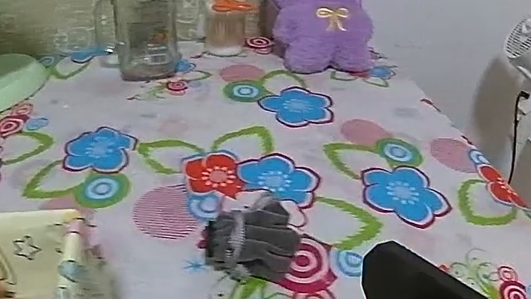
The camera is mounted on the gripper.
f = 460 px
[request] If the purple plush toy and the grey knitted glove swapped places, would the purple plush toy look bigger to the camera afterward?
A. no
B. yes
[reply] B
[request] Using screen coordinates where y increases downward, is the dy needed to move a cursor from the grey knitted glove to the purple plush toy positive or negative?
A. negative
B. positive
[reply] A
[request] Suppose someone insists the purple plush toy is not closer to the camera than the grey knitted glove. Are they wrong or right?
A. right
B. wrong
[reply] A
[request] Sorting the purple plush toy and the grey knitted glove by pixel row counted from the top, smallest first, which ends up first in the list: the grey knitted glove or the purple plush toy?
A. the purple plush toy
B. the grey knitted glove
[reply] A
